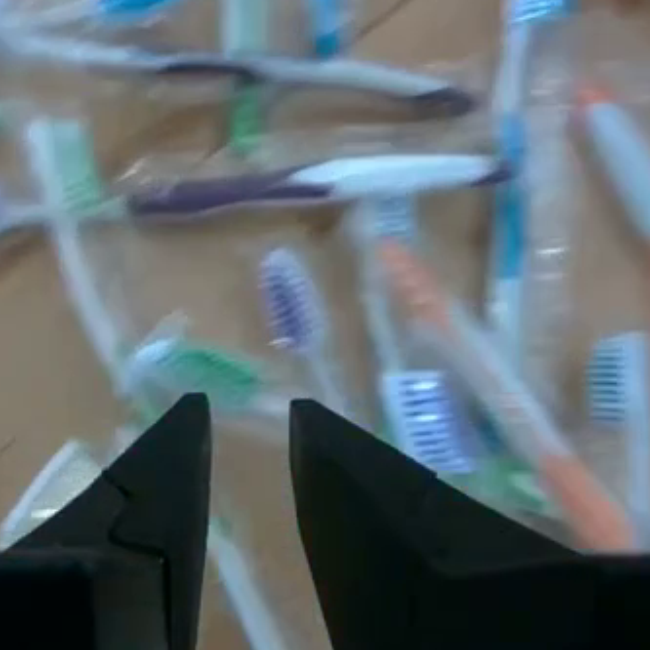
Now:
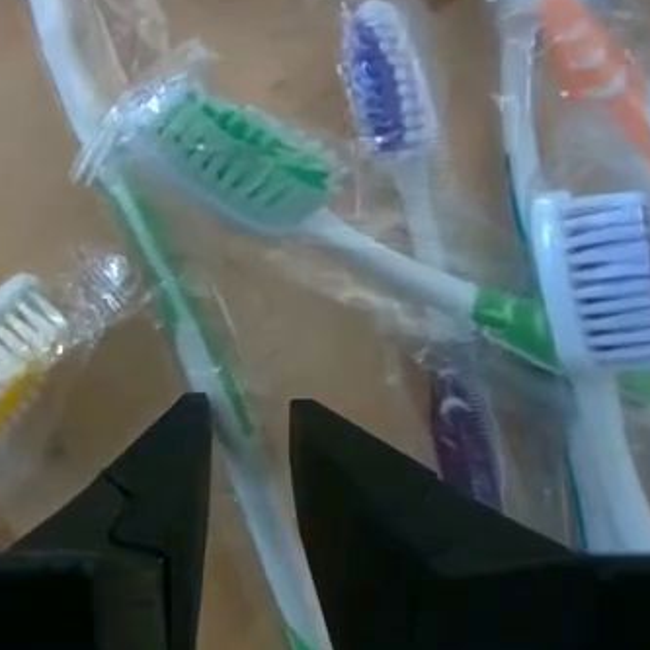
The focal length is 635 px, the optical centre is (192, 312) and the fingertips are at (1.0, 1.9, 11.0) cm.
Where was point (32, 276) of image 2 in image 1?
[81, 441]
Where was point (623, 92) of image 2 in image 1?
[432, 300]
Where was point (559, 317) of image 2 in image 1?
[403, 444]
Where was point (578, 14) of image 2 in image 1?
[401, 252]
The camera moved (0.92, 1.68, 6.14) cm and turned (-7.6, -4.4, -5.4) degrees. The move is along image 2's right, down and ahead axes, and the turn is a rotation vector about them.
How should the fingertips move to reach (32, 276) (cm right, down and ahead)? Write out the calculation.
Same point in image 1: (81, 441)
Lens distortion: small
Without the rotation = (81, 441) rotated by (7.6, 4.4, 5.4) degrees = (125, 346)
Disparity in x = 125 - 32 = 93 px
Pixels from centre = 125 - 192 = -67 px
Depth = (focal length × move right - pixels from centre × move ahead) / disparity = (635 × 0.92 - (-67) × 6.14) / 93 = (584.2 - (-411.38)) / 93 = 995.58 / 93 = 10.7 cm
Right of the camera = (x - centre x) × depth / focal length = (32 - 192) × 10.7 / 635 = -2.7 cm
Down from the camera = (y - centre y) × depth / focal length = (276 - 312) × 10.7 / 635 = -0.6 cm
From the fingertips = (right, down, depth) - fingertips = (-2.7, -0.6, 10.7) - (1.0, 1.9, 11.0) = (-3.7, -2.5, -0.3) cm
Is that point where the fingertips would close? no
